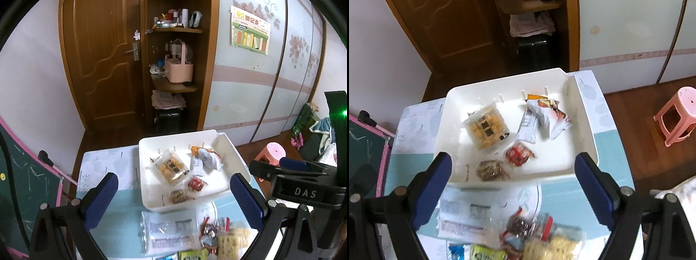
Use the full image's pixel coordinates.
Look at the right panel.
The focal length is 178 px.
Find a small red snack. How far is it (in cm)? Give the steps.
Location: (518, 154)
Endpoints: (507, 161), (528, 148)
Apparent size = √((528 - 507)² + (161 - 148)²) = 25 px
True size ≈ 5.2 cm
Depth = focal length × true size / apparent size = 178 × 5.2 / 25 = 37.0 cm
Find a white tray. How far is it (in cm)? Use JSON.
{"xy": [585, 126], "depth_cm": 32.4}
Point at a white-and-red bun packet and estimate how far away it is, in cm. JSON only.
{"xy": [550, 119], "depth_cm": 35.7}
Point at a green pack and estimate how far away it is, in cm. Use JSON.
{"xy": [488, 257], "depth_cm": 24.6}
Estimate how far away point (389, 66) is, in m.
1.115
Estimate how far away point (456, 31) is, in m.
1.404
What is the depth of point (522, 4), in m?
0.788
